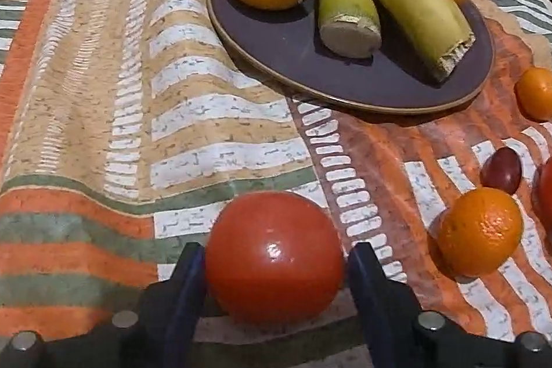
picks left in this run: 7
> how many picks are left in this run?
7 picks
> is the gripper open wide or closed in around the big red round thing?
It's closed in around it, with a finger on each side.
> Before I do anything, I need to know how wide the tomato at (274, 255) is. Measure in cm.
About 4.3 centimeters across.
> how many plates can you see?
There is one plate in view.
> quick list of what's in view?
tomato, orange citrus fruits, small dark red oval item, plate with yellow-green stalk-like pieces, striped cloth, gripper fingers
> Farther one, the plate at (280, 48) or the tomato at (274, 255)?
The plate is further.
